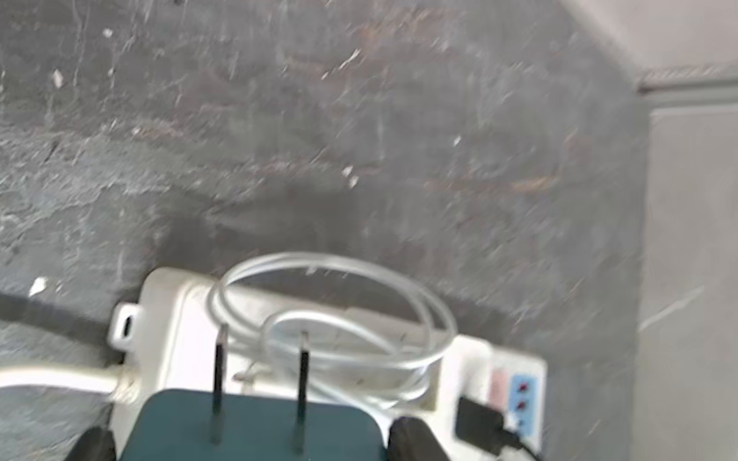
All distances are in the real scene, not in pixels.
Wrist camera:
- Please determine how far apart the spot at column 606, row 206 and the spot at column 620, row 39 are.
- about 0.17 m
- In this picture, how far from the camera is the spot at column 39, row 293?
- about 0.20 m
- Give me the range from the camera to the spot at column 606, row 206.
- about 0.62 m
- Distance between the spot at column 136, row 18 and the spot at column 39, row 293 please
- about 0.10 m
